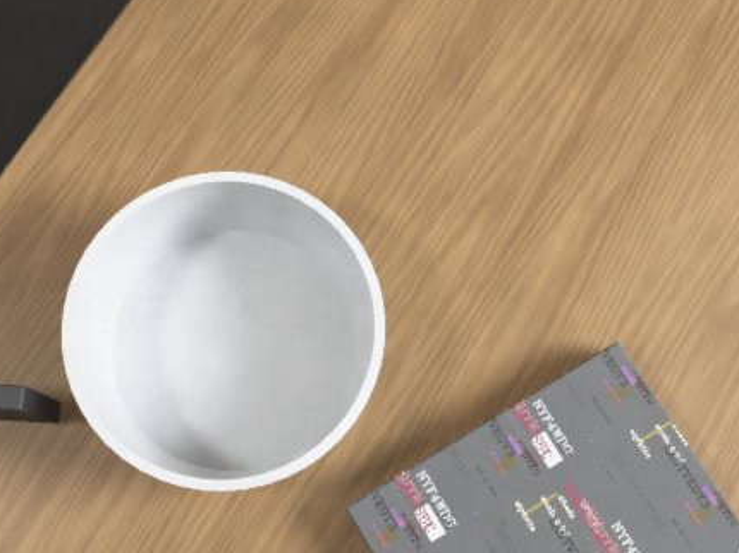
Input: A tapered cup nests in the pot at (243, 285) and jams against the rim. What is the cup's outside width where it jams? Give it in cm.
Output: about 13.5 cm
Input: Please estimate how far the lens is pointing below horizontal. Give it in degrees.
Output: about 76 deg
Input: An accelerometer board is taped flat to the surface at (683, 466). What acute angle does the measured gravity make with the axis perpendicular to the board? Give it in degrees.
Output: about 0 deg
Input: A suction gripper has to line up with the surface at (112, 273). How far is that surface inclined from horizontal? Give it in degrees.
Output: about 84 deg
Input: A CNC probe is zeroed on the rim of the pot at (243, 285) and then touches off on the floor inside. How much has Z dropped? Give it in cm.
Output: about 6.1 cm
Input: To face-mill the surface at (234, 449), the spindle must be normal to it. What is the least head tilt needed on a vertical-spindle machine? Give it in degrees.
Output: about 0 deg
